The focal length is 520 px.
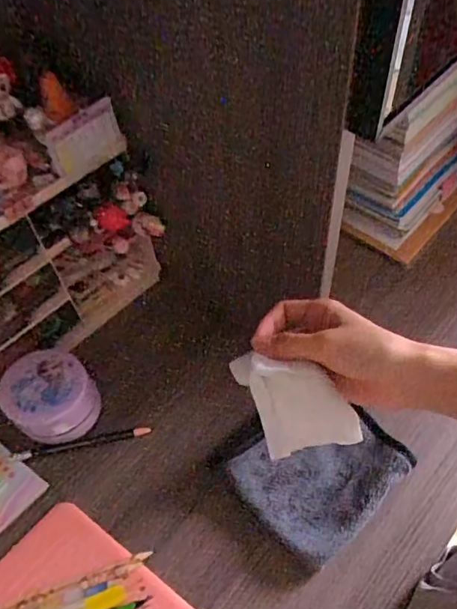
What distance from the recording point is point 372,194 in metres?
0.661

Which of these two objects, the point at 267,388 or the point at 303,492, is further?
the point at 303,492

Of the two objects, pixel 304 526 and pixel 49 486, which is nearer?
pixel 304 526

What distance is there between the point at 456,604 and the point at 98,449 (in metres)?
0.365

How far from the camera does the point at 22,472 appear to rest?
20.45 inches

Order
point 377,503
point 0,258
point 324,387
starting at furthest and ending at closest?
point 0,258
point 377,503
point 324,387

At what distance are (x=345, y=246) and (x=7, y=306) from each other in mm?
393

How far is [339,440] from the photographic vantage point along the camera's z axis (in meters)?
0.331

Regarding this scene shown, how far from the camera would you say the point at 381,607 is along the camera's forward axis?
41.2cm

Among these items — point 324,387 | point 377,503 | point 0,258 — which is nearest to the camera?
point 324,387

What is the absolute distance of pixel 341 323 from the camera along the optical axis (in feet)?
1.140

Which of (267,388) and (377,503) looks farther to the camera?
(377,503)

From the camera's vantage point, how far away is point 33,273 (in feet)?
1.715

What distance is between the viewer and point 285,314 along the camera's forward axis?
1.210ft

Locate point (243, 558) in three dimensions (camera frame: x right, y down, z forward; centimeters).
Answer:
(1.3, 23.8, 44.6)

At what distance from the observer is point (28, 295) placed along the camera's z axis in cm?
53.1

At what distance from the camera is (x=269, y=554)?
0.444 meters

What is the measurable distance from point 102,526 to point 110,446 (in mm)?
81

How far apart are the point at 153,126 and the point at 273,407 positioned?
0.970 ft

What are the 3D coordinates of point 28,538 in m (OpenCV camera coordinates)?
(-0.190, 0.227, 0.485)

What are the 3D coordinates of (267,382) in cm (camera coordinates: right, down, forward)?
(2.7, 5.5, 33.9)

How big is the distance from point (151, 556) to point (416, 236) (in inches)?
19.80

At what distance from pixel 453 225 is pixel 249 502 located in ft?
1.537
